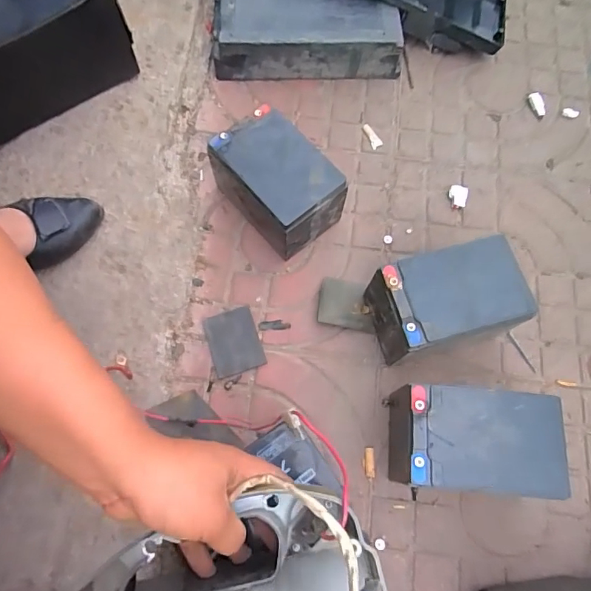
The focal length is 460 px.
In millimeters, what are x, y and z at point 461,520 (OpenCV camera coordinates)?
(182, 247, 502)

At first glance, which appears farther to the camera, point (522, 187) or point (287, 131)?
point (522, 187)

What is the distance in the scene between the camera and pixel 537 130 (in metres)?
0.685

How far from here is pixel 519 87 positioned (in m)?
0.705

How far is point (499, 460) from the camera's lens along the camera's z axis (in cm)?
42.9

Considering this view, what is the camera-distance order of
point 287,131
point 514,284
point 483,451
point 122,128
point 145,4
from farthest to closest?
1. point 145,4
2. point 122,128
3. point 287,131
4. point 514,284
5. point 483,451

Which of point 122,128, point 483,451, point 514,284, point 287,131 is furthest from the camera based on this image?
point 122,128

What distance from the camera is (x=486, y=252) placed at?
1.607ft

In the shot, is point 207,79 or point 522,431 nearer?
point 522,431

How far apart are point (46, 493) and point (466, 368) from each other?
48.5cm

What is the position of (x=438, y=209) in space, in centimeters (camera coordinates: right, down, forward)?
(19.8, -12.0, 63.6)

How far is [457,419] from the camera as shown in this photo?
0.440 meters

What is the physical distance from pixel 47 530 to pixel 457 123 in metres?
0.729

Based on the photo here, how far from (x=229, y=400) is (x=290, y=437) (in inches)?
5.18

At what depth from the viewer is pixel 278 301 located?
0.585m

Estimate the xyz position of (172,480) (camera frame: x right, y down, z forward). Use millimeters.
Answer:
(-77, 116, 287)

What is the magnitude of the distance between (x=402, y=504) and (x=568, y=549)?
0.183 m

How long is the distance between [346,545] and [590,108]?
29.59 inches

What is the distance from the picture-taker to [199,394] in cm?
54.0

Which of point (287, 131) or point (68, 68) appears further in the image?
point (68, 68)

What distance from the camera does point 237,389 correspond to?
547 millimetres

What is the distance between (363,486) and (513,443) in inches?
6.66

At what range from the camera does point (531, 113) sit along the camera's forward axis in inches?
27.38
